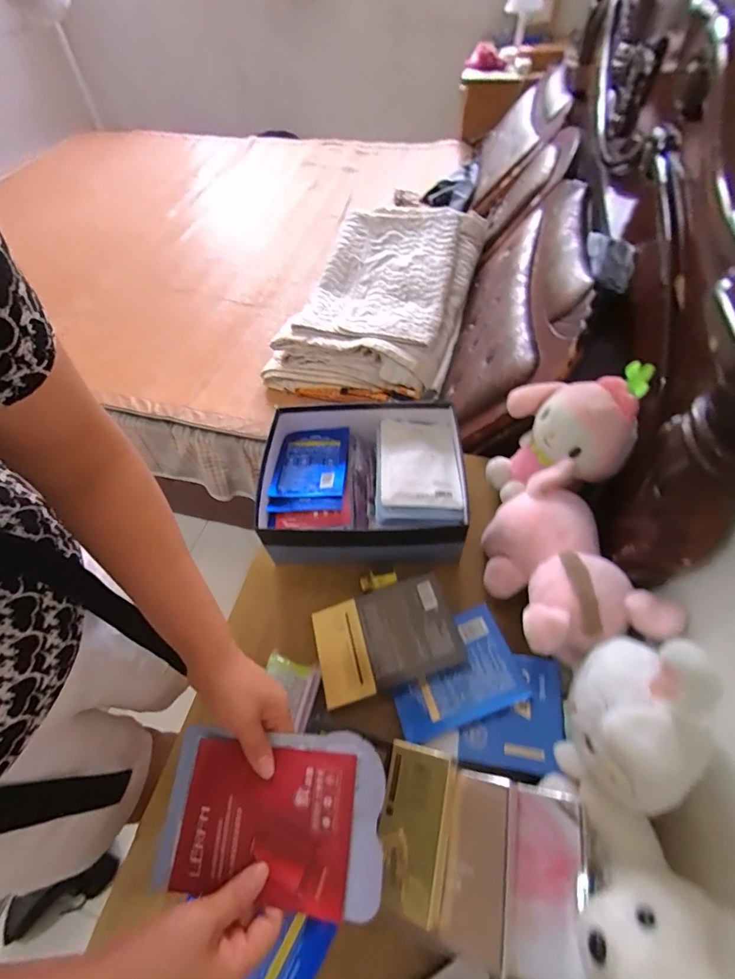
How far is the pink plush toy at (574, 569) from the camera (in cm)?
53.8
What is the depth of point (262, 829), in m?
0.356
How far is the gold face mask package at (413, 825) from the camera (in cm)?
41.1
